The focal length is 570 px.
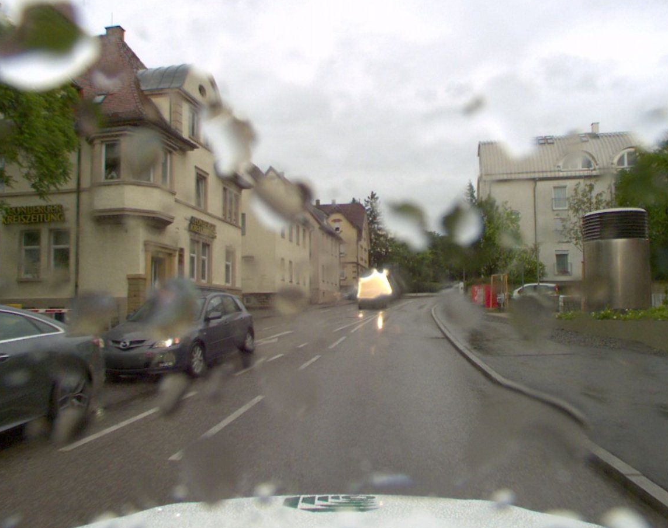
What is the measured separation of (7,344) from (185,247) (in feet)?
68.0

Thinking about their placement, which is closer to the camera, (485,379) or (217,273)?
(485,379)

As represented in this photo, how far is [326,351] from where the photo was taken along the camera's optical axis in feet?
43.0

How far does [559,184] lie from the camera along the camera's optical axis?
49.4 metres

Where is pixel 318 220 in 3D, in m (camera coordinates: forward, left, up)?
(52.95, 1.54, 3.95)

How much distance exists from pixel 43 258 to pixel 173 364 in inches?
658

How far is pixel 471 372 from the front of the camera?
390 inches

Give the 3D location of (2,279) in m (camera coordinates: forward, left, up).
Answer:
(23.06, 13.72, -0.62)

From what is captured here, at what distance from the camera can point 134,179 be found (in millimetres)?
21999

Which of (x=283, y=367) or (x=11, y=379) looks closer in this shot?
(x=11, y=379)

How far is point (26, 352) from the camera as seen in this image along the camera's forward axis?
561 cm

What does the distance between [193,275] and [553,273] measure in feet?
110

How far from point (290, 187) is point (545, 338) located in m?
41.7

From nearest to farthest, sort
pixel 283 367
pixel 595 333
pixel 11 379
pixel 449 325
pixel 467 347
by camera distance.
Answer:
1. pixel 11 379
2. pixel 283 367
3. pixel 467 347
4. pixel 595 333
5. pixel 449 325

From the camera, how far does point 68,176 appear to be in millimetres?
20610

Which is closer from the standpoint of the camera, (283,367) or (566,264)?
(283,367)

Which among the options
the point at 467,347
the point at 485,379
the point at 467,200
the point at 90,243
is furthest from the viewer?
the point at 467,200

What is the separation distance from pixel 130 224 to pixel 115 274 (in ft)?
6.71

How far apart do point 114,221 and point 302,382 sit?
15.9 m

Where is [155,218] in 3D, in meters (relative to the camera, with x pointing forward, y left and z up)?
(22.38, 7.15, 1.76)

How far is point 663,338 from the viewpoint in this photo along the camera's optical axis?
501 inches

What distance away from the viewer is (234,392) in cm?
795

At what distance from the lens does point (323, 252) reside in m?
54.5
